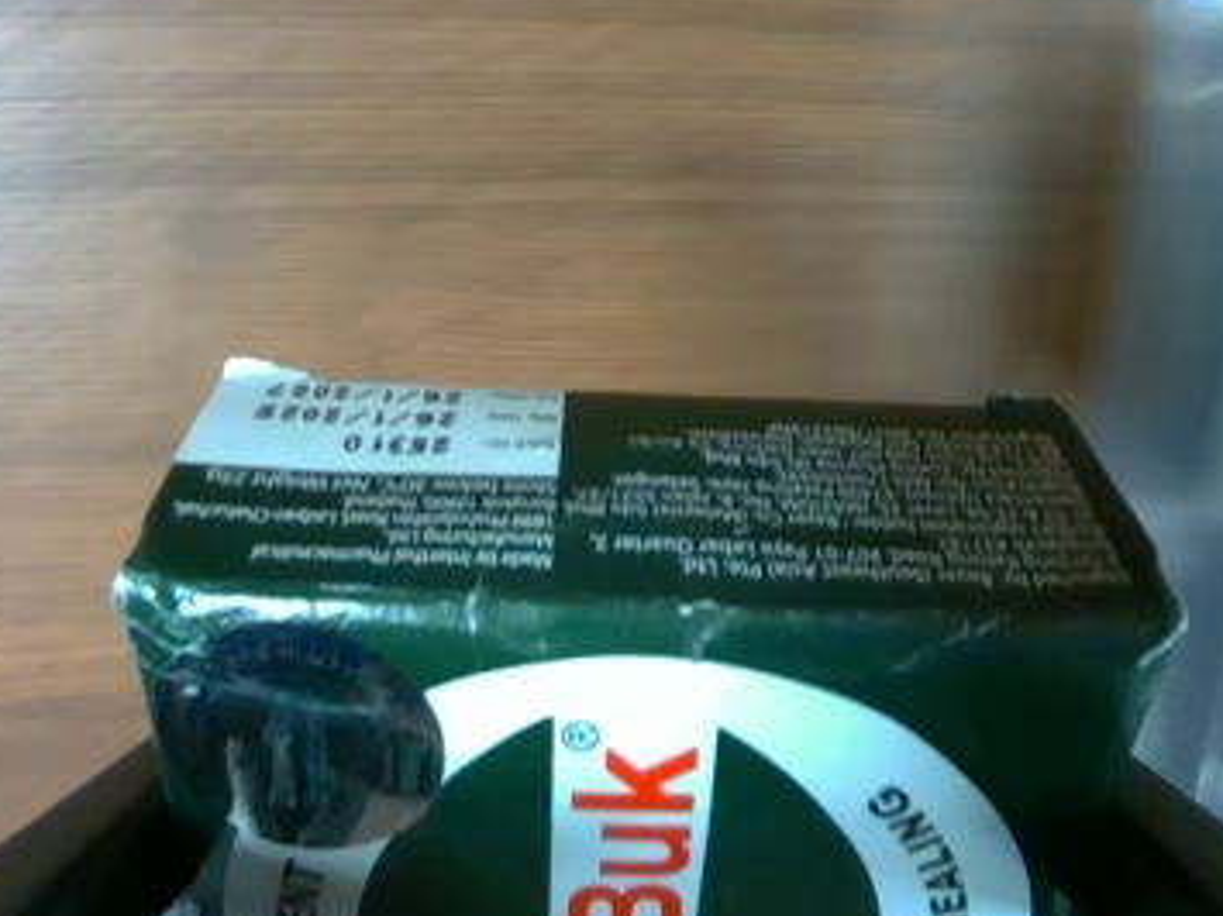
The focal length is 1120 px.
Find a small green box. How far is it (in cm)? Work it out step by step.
Position in the image: (649, 676)
Edge pixels: (140, 660), (1149, 687)
Apparent size = √((1149 − 140)² + (687 − 660)²) = 1009 px
Real size ≈ 6.1 cm
Distance from the camera = focal length × real size / apparent size = 1120 × 6.1 / 1009 = 6.8 cm
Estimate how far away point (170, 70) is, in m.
0.21
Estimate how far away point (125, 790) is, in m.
0.07
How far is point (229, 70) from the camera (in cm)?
20.8
